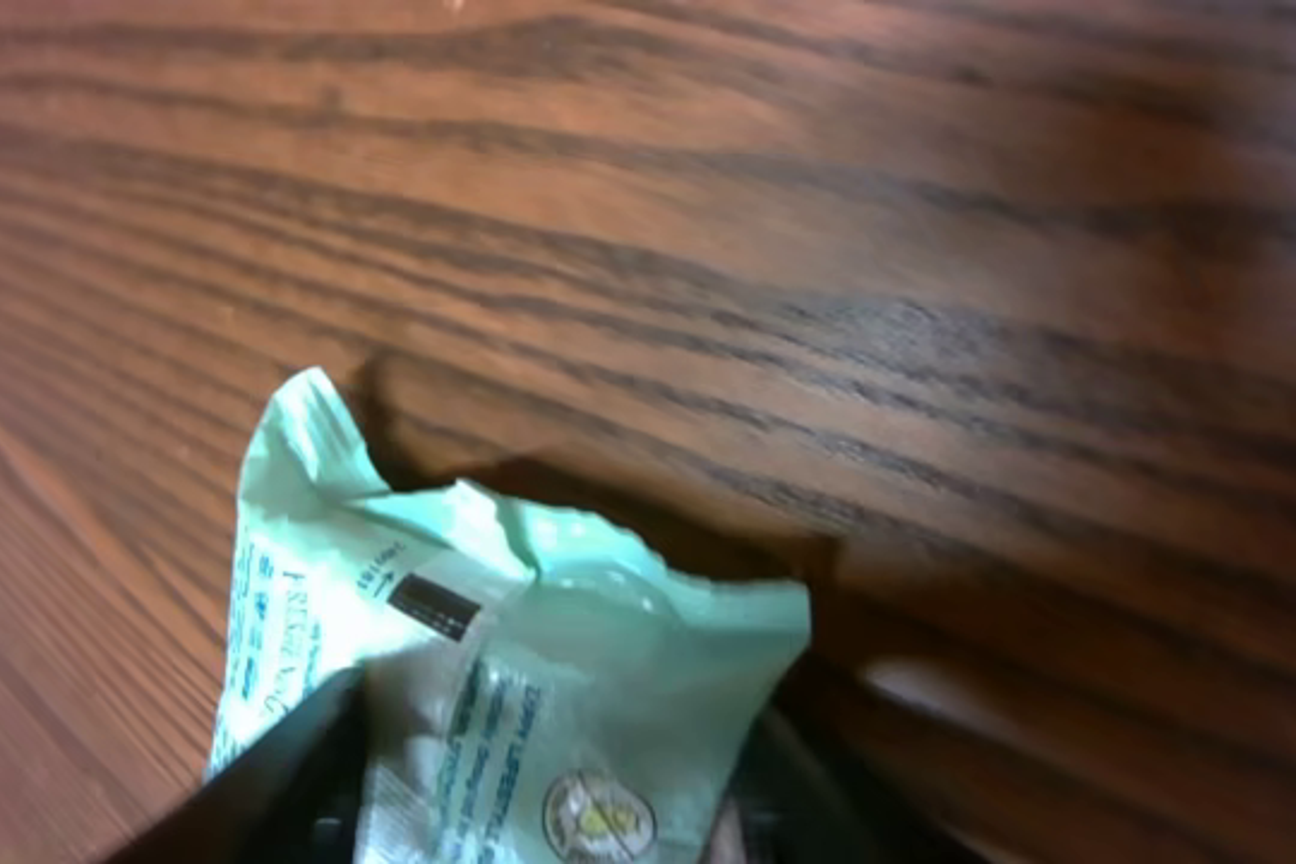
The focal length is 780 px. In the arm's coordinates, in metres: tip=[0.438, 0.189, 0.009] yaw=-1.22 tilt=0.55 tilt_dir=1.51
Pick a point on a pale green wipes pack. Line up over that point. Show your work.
Pale green wipes pack: at (574, 668)
Where the gripper would land: (547, 714)
Error right in the picture ≈ 0.006 m
Error up in the picture ≈ 0.012 m
Picture right, in the arm's axes = (cos(yaw), sin(yaw)) = (cos(-1.22), sin(-1.22)) = (0.344, -0.939)
Picture up, in the arm's axes = (-sin(yaw), cos(yaw)) = (0.939, 0.344)
Move = error right × picture right + error up × picture up = 0.006 × (0.344, -0.939) + 0.012 × (0.939, 0.344) = (0.013, -0.002) m
New position = tip + move = (0.438, 0.189) + (0.013, -0.002) = (0.451, 0.187) m
Distance to move = √(0.013² + (-0.002)²) = 0.013 m
Already lined up (within 0.02 m)? 0.013 < 0.02, so yes
